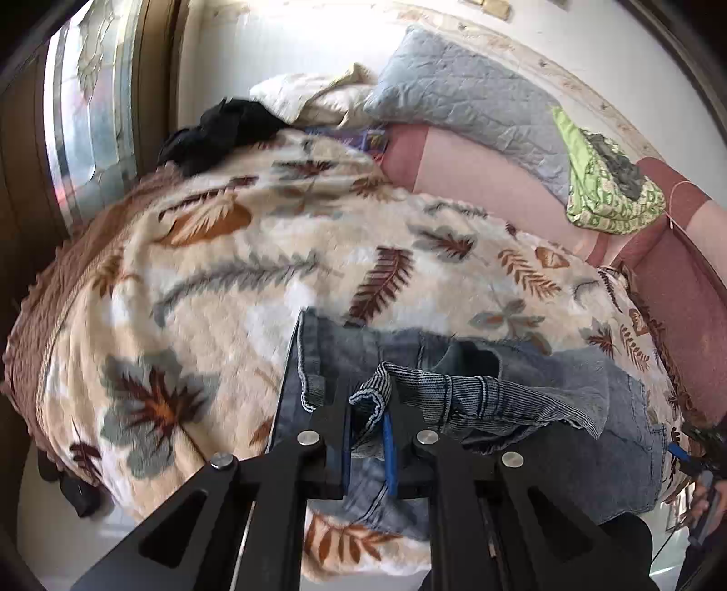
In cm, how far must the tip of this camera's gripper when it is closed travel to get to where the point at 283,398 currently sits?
11.9

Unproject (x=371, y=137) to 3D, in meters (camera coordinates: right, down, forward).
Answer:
(0.022, -0.447, 0.608)

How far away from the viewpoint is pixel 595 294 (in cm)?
53.5

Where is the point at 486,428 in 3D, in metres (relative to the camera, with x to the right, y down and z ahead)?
(0.074, 0.069, 0.146)

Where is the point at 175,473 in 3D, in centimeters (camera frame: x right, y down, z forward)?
(-15.2, 13.1, 16.0)

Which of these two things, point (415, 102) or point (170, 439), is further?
point (415, 102)

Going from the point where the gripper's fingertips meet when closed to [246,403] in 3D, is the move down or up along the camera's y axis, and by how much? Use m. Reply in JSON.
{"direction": "down", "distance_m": 0.043}

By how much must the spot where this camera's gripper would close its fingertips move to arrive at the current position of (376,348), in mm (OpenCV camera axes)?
(13, -3, 119)

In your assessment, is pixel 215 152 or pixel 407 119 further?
pixel 407 119

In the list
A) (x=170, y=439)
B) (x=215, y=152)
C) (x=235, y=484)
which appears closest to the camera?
(x=235, y=484)

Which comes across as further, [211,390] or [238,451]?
[211,390]

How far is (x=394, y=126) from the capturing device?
1.990ft

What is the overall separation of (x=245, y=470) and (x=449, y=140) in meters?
0.764

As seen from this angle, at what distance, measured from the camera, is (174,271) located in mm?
291

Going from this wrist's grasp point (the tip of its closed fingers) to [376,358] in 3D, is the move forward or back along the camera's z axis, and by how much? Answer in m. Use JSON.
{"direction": "forward", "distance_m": 0.113}

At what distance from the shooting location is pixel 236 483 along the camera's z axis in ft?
0.196

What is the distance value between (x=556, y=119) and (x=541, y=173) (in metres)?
0.210

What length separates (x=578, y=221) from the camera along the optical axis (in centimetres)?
57.9

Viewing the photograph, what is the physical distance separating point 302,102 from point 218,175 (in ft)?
0.927

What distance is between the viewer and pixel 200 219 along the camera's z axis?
1.117 ft

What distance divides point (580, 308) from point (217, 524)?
2.156 ft

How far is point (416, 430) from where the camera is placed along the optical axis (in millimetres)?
83

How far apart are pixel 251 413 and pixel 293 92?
725 millimetres

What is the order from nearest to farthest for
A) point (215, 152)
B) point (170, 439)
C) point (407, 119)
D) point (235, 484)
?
point (235, 484)
point (170, 439)
point (215, 152)
point (407, 119)

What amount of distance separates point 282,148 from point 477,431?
2.349 feet

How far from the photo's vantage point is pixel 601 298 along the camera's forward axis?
52.8 cm

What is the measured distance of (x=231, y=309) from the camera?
277 mm
